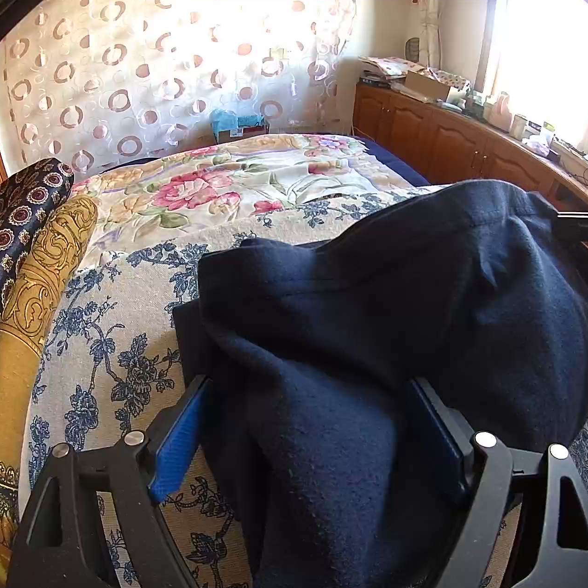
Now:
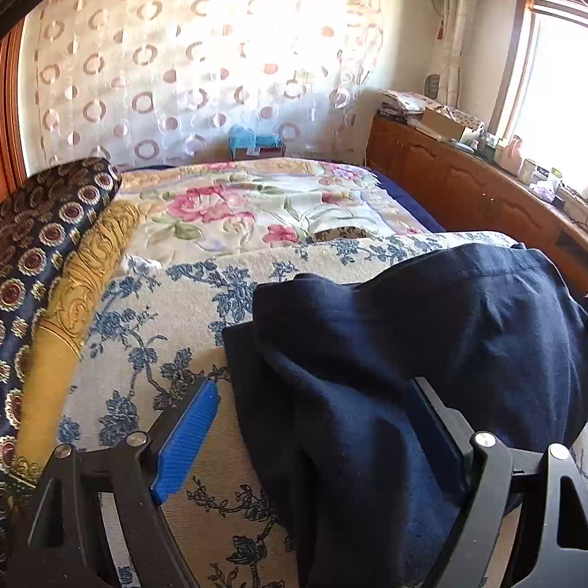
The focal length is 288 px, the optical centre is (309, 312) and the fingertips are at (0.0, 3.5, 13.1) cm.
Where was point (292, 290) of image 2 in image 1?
[237, 259]
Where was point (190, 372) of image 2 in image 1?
[146, 358]
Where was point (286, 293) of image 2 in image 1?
[230, 264]
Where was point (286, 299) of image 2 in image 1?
[231, 271]
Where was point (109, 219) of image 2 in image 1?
[62, 216]
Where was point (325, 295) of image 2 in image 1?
[277, 262]
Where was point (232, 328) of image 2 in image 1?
[181, 307]
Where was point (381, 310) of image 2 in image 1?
[350, 277]
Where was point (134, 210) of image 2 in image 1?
[90, 203]
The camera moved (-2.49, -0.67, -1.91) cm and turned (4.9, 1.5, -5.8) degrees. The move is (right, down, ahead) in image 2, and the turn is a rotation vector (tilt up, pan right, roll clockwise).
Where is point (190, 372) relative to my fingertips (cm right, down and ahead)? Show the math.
Match in image 1: (146, 358)
Lens distortion: too large to triangulate
Depth ≈ 14.3 cm
Right of the camera ≈ -6.4 cm
Down from the camera ≈ 3.2 cm
From the fingertips = (right, down, depth) - fingertips = (-6.4, 3.2, 14.3) - (0.0, 3.5, 13.1) = (-6.4, -0.3, 1.2) cm
Between the fingers? no
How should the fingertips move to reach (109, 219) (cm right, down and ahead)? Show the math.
Match in image 1: (62, 216)
Lens distortion: too large to triangulate
Depth ≈ 14.4 cm
Right of the camera ≈ -12.9 cm
Down from the camera ≈ -5.9 cm
From the fingertips = (right, down, depth) - fingertips = (-12.9, -5.9, 14.4) - (0.0, 3.5, 13.1) = (-12.9, -9.4, 1.3) cm
Between the fingers? no
